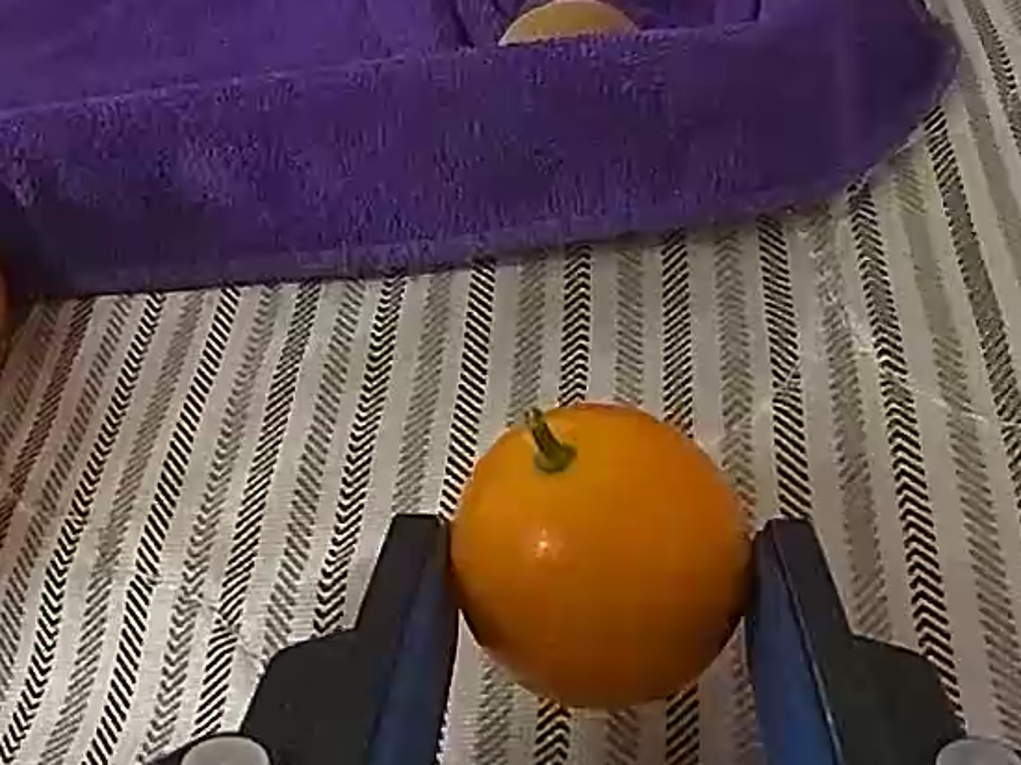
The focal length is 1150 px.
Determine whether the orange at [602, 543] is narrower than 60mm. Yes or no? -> yes
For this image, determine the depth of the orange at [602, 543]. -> Estimated at 10.4cm.
